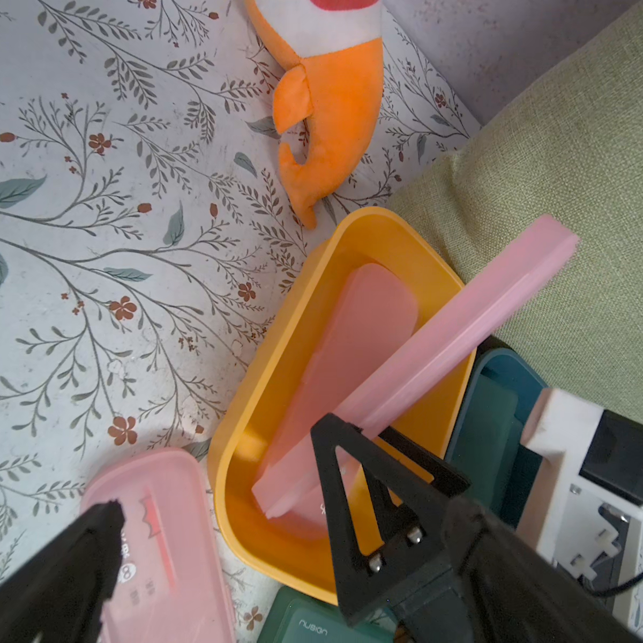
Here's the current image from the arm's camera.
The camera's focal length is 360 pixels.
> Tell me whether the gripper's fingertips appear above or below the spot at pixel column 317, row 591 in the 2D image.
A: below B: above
B
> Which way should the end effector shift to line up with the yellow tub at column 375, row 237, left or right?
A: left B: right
B
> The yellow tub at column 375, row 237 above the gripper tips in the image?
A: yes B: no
A
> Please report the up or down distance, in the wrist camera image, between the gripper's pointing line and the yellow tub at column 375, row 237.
1.3 centimetres up
